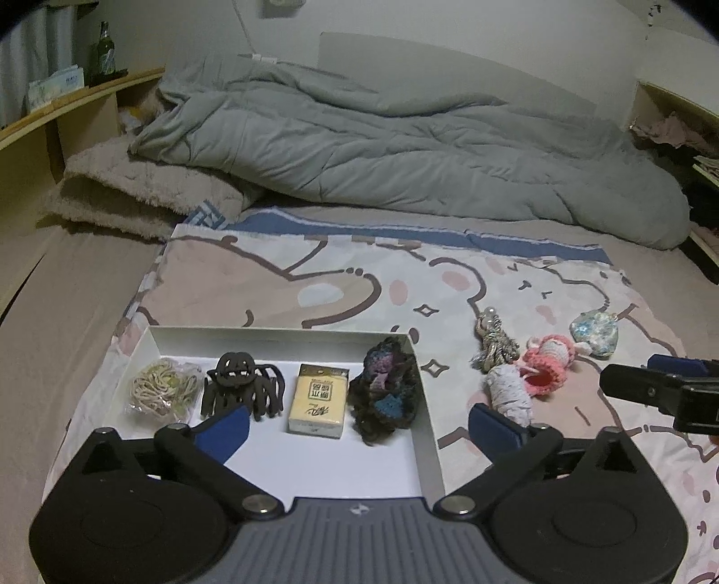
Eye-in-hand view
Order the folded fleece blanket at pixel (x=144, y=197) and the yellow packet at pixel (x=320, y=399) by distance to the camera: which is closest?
the yellow packet

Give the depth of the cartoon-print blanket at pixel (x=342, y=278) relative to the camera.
about 50.1 centimeters

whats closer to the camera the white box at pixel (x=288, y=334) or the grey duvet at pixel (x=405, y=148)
the white box

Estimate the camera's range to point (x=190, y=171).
about 54.7 centimeters

